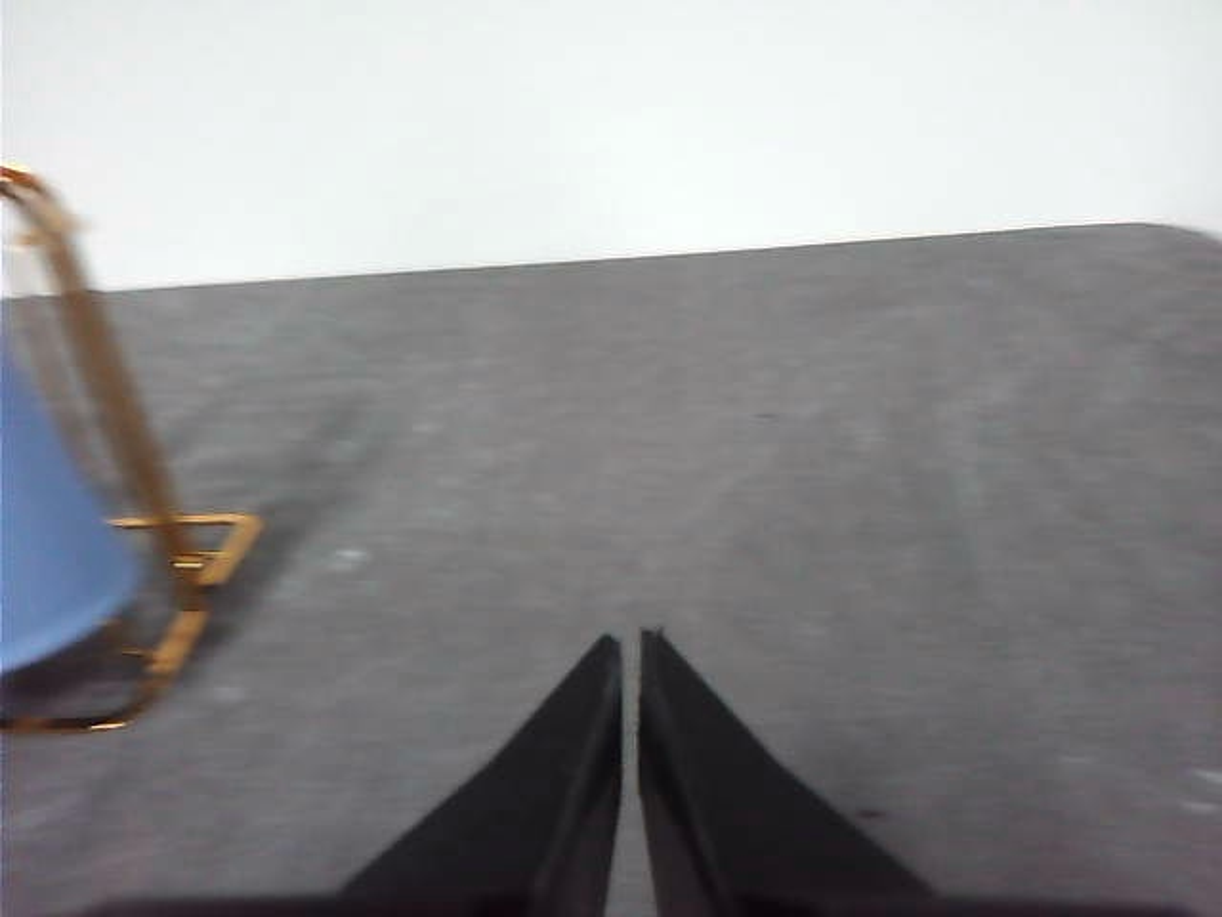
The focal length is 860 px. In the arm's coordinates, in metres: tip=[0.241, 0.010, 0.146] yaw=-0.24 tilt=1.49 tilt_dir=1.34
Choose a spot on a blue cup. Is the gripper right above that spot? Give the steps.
Blue cup: at (48, 526)
Going straight down, the gripper lands: below the picture
Error right in the picture ≈ -0.185 m
Error up in the picture ≈ 0.132 m
Picture right, in the arm's axes = (cos(yaw), sin(yaw)) = (cos(-0.24), sin(-0.24)) = (0.971, -0.238)
Picture up, in the arm's axes = (-sin(yaw), cos(yaw)) = (0.238, 0.971)
Move = error right · picture right + error up · picture up = -0.185 · (0.971, -0.238) + 0.132 · (0.238, 0.971) = (-0.148, 0.172) m
Target = tip + move = (0.241, 0.010) + (-0.148, 0.172) = (0.093, 0.182) m
Distance to move = √((-0.148)² + 0.172²) = 0.227 m
Lined up (within 0.02 m)? 0.227 ≥ 0.02, so no
